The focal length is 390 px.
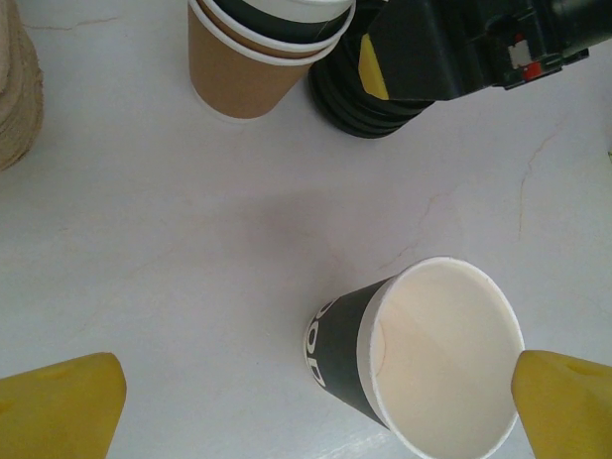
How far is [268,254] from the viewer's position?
264 millimetres

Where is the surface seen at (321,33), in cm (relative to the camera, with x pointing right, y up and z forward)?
(0.8, 9.5, 18.6)

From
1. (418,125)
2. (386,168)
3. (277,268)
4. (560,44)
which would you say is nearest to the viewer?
(560,44)

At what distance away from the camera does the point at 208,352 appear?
236 millimetres

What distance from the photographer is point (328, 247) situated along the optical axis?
28.2 cm

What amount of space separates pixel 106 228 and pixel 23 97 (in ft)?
0.28

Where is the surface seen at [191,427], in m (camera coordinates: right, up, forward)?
(-0.065, -0.114, 0.223)

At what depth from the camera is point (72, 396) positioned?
77 millimetres

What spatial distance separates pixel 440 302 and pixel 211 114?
194mm

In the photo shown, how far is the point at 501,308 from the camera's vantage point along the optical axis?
19.0 centimetres

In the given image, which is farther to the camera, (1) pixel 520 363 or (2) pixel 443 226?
(2) pixel 443 226

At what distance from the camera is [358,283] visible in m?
0.28

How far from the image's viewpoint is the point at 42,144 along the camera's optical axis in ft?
0.75

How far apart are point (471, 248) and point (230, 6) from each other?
266mm

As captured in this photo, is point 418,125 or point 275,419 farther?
point 418,125

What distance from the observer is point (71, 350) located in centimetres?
21.0

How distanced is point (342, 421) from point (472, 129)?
0.931 ft

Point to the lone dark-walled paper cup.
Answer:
(429,362)
